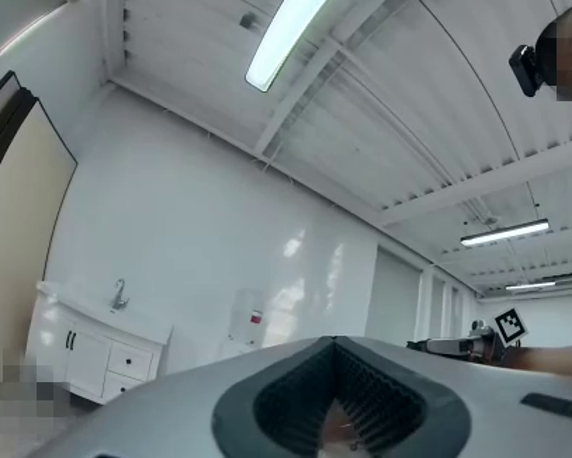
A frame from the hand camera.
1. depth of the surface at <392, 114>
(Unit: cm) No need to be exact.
153 centimeters
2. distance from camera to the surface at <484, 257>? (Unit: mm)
3049 millimeters
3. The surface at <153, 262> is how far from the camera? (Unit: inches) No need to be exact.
73 inches
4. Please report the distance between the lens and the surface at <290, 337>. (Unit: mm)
2184 millimeters
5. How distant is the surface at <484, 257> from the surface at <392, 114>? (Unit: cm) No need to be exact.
372 centimeters
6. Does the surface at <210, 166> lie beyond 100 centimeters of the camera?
yes
